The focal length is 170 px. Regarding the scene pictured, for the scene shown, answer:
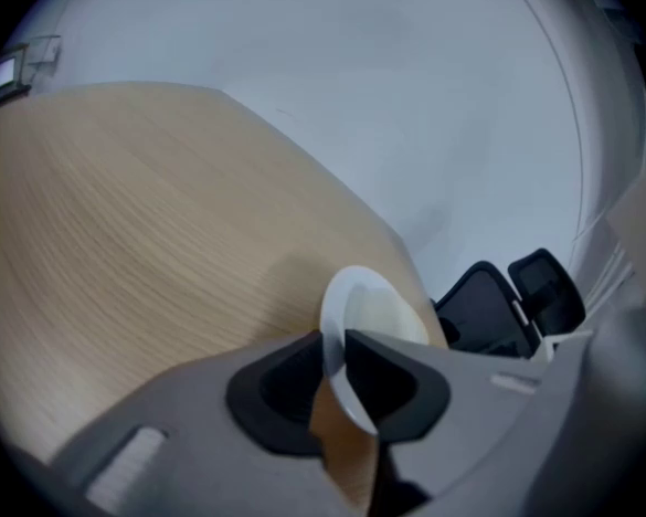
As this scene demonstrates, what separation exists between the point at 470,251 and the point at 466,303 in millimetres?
414

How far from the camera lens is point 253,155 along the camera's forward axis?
266 millimetres

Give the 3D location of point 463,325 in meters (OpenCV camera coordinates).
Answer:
(0.595, 0.292, 0.562)

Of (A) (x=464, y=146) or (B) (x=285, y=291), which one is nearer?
(B) (x=285, y=291)

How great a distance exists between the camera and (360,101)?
0.40 metres

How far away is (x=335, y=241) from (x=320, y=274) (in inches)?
3.63

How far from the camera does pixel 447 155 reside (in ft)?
1.56

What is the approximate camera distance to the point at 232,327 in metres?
0.11

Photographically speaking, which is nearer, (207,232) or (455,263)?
(207,232)

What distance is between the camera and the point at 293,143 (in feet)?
1.57

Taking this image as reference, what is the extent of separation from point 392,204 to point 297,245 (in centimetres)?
57.1

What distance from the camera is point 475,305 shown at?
0.52m

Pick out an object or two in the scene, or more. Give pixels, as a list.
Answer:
- plate (371, 312)

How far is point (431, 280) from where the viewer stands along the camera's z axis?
3.128 feet

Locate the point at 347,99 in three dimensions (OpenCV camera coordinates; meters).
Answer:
(0.076, -0.499, 0.396)

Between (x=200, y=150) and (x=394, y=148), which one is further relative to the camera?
(x=394, y=148)

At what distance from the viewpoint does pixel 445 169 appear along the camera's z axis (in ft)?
1.68

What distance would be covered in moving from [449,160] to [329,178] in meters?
0.48
